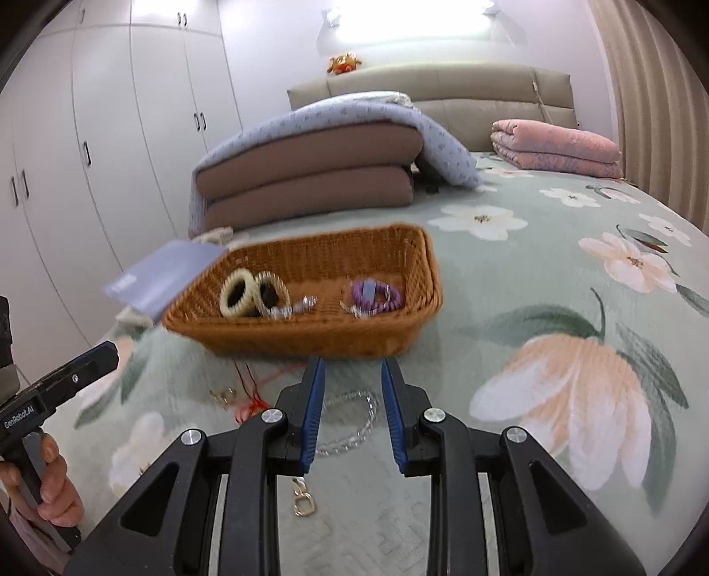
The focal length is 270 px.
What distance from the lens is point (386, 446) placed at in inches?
6.69

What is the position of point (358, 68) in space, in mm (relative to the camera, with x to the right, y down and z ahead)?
(34, -1490, 1330)

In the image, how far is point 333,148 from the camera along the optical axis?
58.7 centimetres

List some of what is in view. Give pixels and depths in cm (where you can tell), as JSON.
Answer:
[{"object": "purple bracelet", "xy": [377, 295]}, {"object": "brown wicker basket", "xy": [310, 341], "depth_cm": 22.0}, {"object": "cream coil hair tie", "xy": [237, 293]}, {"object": "silver chain", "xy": [355, 421]}, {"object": "red cord", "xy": [253, 399]}, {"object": "gold clasp", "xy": [304, 505], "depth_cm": 13.8}]

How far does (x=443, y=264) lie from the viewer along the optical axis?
35.9cm

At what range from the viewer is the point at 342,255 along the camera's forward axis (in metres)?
0.355

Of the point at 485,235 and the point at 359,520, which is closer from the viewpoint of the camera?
the point at 359,520

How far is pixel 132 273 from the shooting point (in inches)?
17.26

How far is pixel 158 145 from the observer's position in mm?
1051

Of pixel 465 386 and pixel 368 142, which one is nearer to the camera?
pixel 465 386

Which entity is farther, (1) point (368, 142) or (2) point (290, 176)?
(2) point (290, 176)

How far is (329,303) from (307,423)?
230 mm

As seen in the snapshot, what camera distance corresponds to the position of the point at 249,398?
0.739 ft

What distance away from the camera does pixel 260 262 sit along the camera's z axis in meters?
0.383

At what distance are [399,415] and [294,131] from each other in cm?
68.9

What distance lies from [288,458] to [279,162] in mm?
688

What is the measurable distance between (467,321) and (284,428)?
230 millimetres

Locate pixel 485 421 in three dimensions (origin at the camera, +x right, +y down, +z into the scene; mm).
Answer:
(96, 92, 166)
